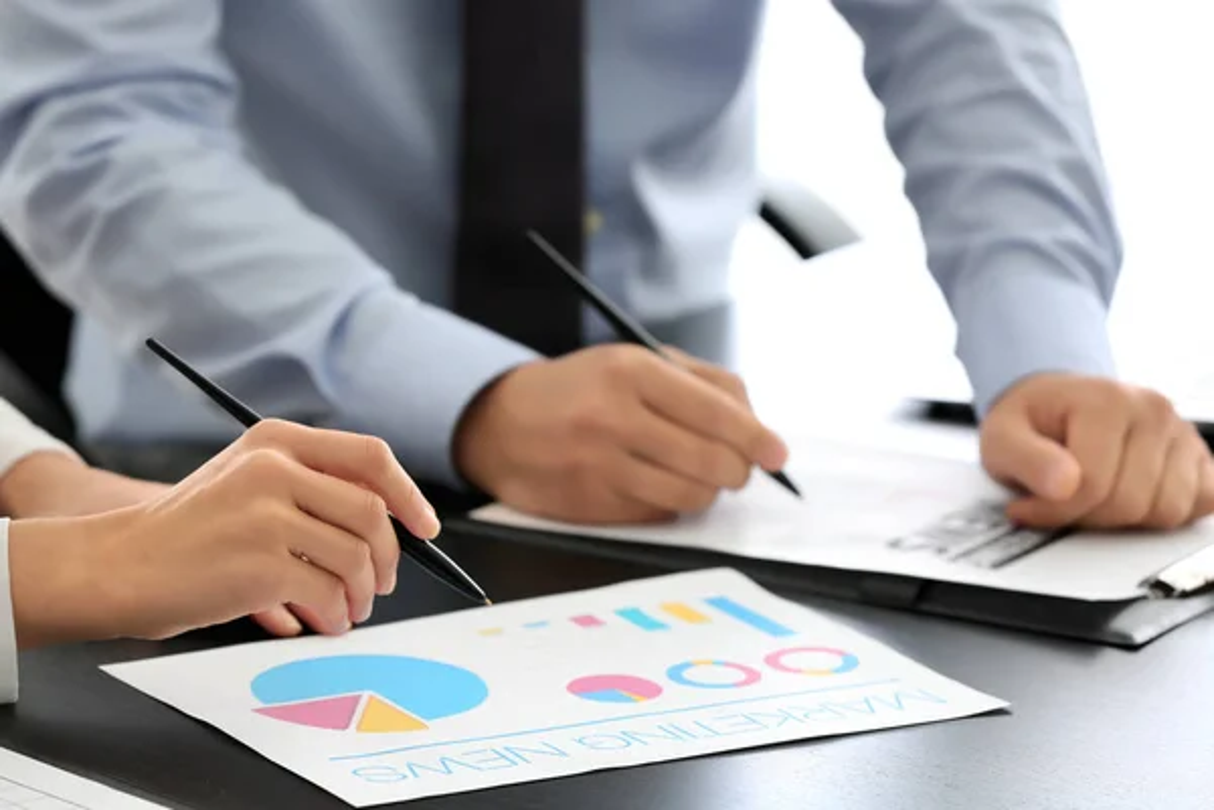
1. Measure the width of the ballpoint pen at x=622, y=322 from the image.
I'd estimate 0.01 metres.
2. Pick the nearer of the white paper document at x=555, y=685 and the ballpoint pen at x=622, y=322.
Pretty sure it's the white paper document.
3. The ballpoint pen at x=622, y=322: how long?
close to 0.17 metres
